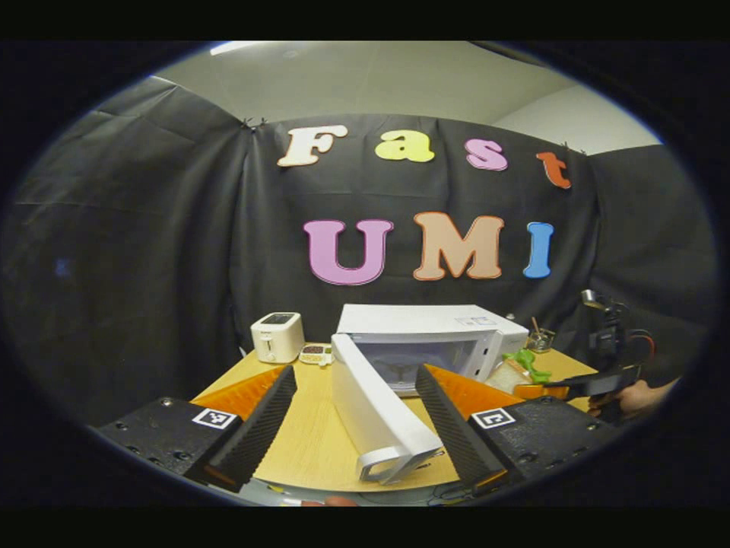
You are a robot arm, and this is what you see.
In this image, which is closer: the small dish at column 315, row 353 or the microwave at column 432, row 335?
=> the microwave
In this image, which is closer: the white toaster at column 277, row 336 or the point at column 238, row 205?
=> the white toaster at column 277, row 336
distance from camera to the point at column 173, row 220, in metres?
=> Roughly 0.56 metres.
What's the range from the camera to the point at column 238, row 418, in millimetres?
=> Roughly 69 millimetres from the viewpoint.
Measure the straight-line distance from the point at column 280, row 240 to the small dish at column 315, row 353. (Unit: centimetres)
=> Estimated: 46 centimetres.
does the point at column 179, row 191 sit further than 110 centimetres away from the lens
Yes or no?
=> no
